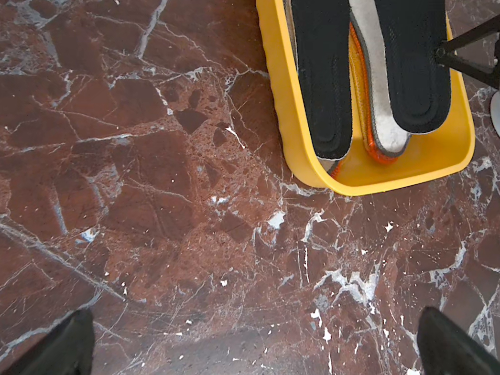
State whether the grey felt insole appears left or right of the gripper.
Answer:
Right
